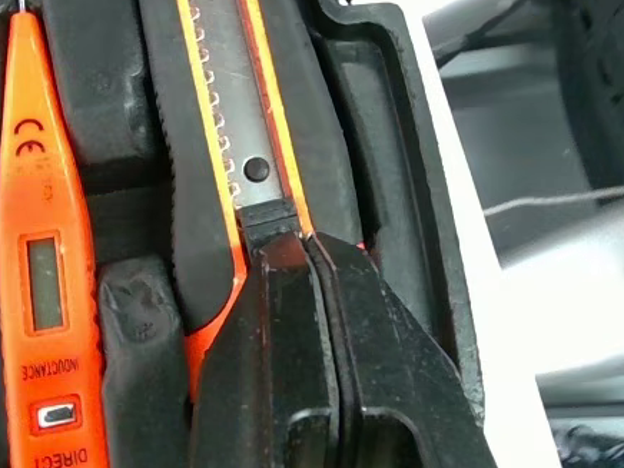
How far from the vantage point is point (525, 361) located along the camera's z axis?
0.131 m

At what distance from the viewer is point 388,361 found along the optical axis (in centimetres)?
6.5

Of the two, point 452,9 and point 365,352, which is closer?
point 365,352

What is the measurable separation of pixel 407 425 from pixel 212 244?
0.057 metres

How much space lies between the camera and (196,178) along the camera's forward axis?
4.22 inches

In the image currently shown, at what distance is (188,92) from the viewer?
11.0 centimetres

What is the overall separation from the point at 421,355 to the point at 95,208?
80 millimetres

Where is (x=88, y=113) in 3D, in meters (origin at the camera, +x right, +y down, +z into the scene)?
(-0.044, -0.024, 0.108)

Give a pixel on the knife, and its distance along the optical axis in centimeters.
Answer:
(232,109), 11.1 centimeters

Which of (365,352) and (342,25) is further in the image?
(342,25)

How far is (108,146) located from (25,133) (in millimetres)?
16

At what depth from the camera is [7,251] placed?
99 millimetres

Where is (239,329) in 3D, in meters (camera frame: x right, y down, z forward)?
(-0.009, 0.012, 0.072)

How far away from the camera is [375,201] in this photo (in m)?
0.113

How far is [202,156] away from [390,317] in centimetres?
5.4

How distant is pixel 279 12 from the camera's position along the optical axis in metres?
0.117

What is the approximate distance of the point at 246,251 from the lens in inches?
4.16

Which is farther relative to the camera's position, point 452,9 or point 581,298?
point 452,9
